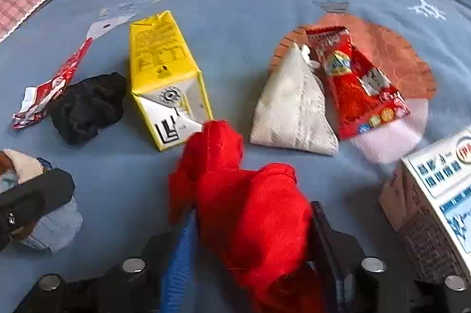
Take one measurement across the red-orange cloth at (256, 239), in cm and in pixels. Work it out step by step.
Actual span ≈ 3.8 cm
Opposite edges: (224, 266), (306, 199)
Apparent span = √((306 - 224)² + (266 - 199)²) = 106 px
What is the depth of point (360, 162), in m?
0.152
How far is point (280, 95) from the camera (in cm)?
16.9
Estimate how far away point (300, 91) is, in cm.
17.3
